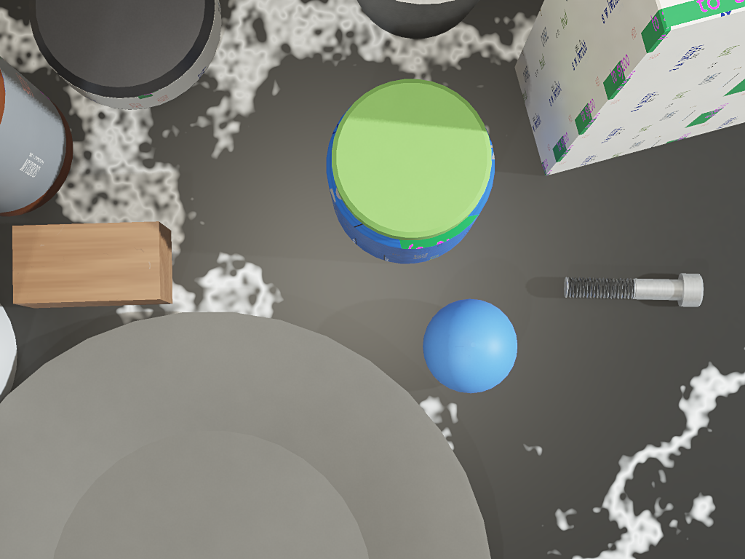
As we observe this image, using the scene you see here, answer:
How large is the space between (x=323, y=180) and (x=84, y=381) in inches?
5.74

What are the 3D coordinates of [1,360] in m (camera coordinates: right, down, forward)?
(-0.167, 0.037, 0.609)

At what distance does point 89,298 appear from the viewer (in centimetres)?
60.1

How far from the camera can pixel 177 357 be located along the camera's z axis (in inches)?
24.50

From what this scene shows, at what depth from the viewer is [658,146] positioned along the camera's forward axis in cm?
64.3

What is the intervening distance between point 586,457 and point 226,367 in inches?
6.80

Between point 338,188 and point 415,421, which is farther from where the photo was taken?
point 415,421

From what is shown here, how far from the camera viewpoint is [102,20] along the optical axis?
0.612 m

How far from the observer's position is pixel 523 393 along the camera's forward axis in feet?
2.080

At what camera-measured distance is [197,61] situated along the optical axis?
2.028 feet

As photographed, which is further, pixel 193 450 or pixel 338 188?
pixel 193 450

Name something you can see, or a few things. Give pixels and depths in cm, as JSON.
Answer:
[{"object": "jar", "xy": [409, 170], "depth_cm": 54.4}, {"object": "ball", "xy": [470, 346], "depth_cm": 59.3}]

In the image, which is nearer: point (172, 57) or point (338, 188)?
point (338, 188)

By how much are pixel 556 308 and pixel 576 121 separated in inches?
5.08

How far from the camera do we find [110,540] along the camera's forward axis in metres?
0.625

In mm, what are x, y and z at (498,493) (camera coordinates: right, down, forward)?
(59, 100, 631)

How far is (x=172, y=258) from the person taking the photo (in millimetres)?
639

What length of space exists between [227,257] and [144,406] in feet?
0.262
